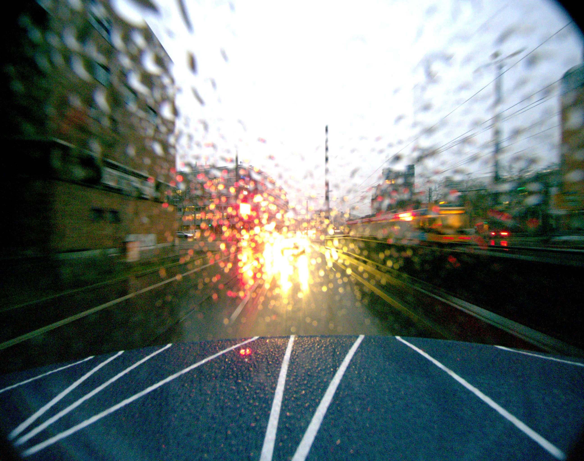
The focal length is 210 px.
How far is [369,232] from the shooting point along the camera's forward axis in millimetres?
7028

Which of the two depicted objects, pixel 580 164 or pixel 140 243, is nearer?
pixel 140 243

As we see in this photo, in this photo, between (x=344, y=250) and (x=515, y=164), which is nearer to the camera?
(x=344, y=250)

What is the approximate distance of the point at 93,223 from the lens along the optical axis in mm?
13112

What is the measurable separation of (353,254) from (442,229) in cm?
1078

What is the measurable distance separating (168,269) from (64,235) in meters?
6.89

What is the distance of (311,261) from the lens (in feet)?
34.8

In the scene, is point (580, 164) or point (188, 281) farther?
point (580, 164)

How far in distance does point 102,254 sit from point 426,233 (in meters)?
22.2

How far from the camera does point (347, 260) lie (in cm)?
921

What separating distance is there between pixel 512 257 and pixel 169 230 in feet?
88.5

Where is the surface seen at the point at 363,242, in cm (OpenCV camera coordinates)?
(262, 36, 761)

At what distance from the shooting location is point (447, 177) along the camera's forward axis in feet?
68.2

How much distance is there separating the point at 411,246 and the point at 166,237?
23138 millimetres

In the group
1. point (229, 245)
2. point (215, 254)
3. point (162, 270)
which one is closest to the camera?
point (162, 270)

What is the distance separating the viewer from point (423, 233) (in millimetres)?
14662

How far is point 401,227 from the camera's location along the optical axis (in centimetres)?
1805

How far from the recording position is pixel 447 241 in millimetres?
12956

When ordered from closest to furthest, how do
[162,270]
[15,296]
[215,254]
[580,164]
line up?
[15,296] < [162,270] < [215,254] < [580,164]

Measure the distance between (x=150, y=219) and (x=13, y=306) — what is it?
15.0 m

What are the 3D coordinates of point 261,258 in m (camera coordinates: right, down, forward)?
(-2.03, 1.62, 12.96)

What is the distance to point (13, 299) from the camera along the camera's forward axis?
5.53 metres

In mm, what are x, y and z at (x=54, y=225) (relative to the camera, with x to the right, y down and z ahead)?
(-12671, -366, 10902)
